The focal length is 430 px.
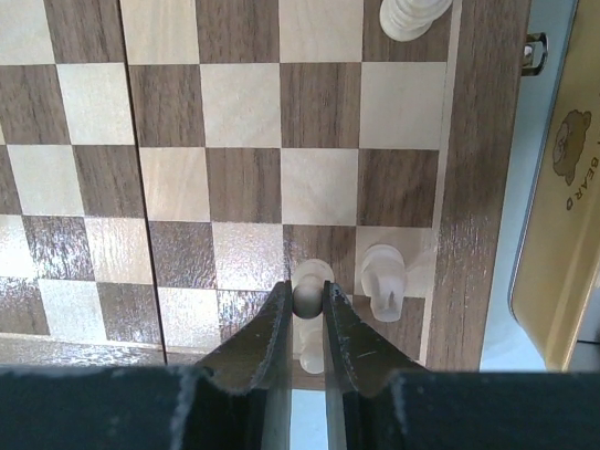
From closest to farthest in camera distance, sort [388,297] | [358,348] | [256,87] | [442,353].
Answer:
[358,348], [388,297], [256,87], [442,353]

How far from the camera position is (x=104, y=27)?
16.2 cm

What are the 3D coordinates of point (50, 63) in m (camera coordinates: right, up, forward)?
(-0.096, 0.062, 0.170)

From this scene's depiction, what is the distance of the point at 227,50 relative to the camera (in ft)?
0.52

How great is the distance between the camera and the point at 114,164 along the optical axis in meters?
0.18

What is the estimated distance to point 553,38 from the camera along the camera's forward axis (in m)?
0.16

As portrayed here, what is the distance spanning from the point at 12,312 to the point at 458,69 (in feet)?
0.73

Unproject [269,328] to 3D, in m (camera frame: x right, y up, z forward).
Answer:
(-0.007, -0.024, 0.098)

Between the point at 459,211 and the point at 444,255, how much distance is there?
1.9 centimetres

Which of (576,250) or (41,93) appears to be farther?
(41,93)

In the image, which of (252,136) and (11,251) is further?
(11,251)

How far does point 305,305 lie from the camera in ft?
0.47

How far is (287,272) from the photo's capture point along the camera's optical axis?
18.2 centimetres

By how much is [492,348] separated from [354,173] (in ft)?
0.38

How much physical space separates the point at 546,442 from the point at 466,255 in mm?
148

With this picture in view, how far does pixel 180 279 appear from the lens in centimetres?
19.0

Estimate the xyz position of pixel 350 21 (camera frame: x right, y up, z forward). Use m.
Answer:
(0.018, 0.070, 0.151)

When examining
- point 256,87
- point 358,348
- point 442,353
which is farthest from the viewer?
point 442,353

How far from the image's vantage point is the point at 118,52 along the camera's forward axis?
0.16m

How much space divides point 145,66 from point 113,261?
84 mm

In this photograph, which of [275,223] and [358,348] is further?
[275,223]

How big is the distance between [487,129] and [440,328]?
0.273 ft

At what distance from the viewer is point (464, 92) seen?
153 mm
